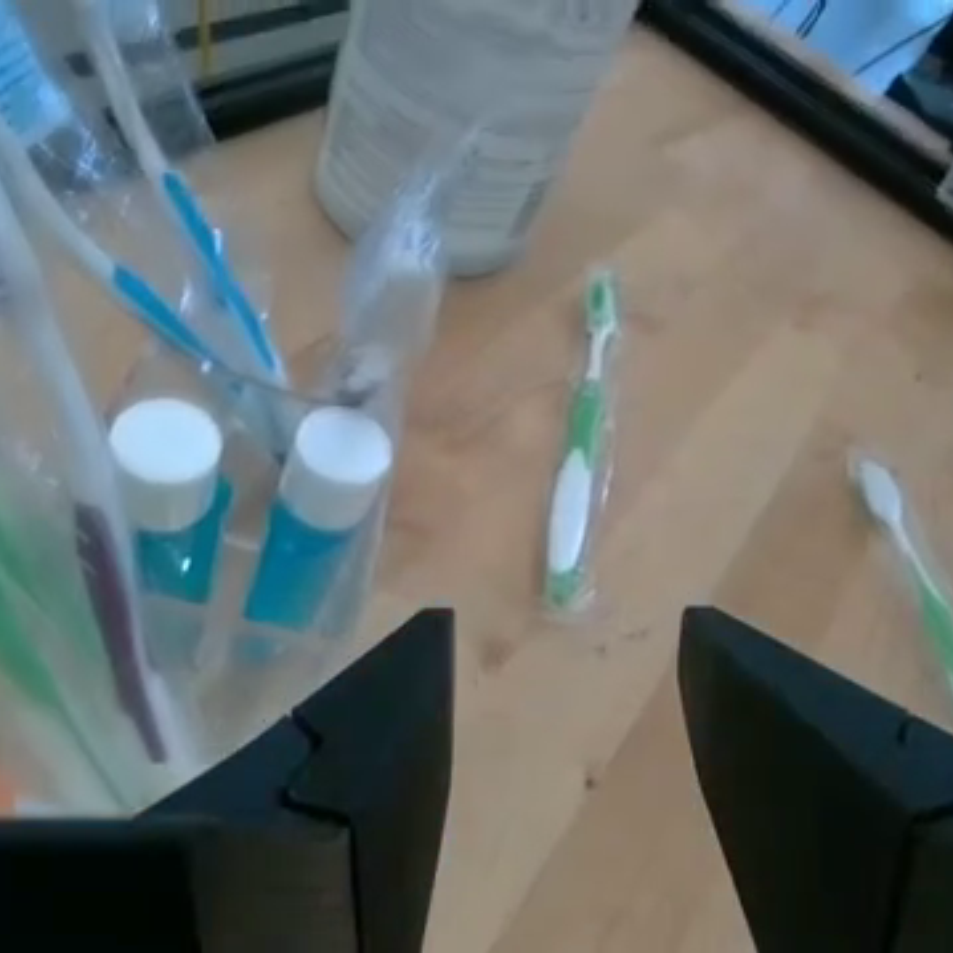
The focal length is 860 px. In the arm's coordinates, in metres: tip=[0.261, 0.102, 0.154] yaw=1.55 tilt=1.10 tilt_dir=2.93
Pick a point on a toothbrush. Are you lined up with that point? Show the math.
Toothbrush: at (574, 505)
Spot straight below the gripper: (309, 933)
Error right in the picture: about 0.077 m
Error up in the picture: about 0.151 m
Picture right, in the arm's axes = (cos(yaw), sin(yaw)) = (cos(1.55), sin(1.55)) = (0.021, 1.000)
Picture up, in the arm's axes = (-sin(yaw), cos(yaw)) = (-1.000, 0.021)
Move = error right * picture right + error up * picture up = 0.077 * (0.021, 1.000) + 0.151 * (-1.000, 0.021) = (-0.149, 0.080) m
Goal = tip + move = (0.261, 0.102) + (-0.149, 0.080) = (0.112, 0.182) m
Distance to move = sqrt((-0.149)^2 + 0.080^2) = 0.169 m
Lined up (within 0.02 m)? 0.169 >= 0.02, so no
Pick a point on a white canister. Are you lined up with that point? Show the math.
White canister: at (452, 65)
Spot straight below the gripper: (309, 933)
Error right in the picture: about -0.007 m, ignoring height (the point only appears right of the landing spot because of the viewpoint)
Error up in the picture: about 0.266 m
Picture right, in the arm's axes = (cos(yaw), sin(yaw)) = (cos(1.55), sin(1.55)) = (0.021, 1.000)
Picture up, in the arm's axes = (-sin(yaw), cos(yaw)) = (-1.000, 0.021)
Move = error right * picture right + error up * picture up = -0.007 * (0.021, 1.000) + 0.266 * (-1.000, 0.021) = (-0.266, -0.001) m
Goal = tip + move = (0.261, 0.102) + (-0.266, -0.001) = (-0.005, 0.101) m
Distance to move = sqrt((-0.266)^2 + (-0.001)^2) = 0.266 m
Lined up (within 0.02 m)? 0.266 >= 0.02, so no
